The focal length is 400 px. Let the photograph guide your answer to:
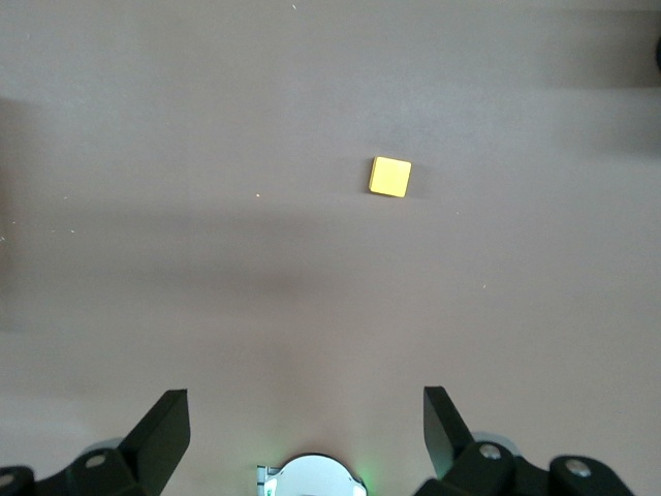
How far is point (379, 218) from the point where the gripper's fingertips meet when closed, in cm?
47.8

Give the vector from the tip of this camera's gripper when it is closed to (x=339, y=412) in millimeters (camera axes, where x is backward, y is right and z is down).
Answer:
(-537, 22, 227)

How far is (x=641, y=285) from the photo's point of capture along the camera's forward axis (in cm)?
62.6

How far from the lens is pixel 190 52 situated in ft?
1.90

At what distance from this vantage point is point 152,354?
2.272 ft

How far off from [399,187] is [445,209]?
0.316 feet

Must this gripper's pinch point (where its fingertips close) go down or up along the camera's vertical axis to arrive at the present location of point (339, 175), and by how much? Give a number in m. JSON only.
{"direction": "up", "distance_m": 0.173}

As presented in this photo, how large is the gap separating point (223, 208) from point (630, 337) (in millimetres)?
690

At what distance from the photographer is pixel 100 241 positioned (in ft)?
2.13

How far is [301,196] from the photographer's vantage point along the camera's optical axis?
0.62 m

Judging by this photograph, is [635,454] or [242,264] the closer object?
[242,264]

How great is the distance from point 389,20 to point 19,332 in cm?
79.8

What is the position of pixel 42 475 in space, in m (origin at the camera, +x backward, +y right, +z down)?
(-0.761, -0.557, 0.434)

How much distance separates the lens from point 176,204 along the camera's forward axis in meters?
0.63

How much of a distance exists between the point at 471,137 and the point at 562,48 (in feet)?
0.56

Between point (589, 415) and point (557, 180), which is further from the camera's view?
point (589, 415)

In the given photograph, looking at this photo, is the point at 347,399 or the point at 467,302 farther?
the point at 347,399

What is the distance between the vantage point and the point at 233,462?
73.5cm

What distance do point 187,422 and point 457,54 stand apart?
58.4 cm

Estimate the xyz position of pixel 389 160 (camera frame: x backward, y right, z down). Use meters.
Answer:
(-0.563, 0.080, -0.125)

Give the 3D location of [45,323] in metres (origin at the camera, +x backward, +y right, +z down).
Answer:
(-0.689, -0.500, 0.129)

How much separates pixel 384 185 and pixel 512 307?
295mm

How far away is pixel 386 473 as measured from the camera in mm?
725

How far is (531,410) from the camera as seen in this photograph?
2.242 feet

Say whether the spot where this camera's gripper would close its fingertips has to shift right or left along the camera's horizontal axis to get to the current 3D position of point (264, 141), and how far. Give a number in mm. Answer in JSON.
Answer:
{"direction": "left", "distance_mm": 92}
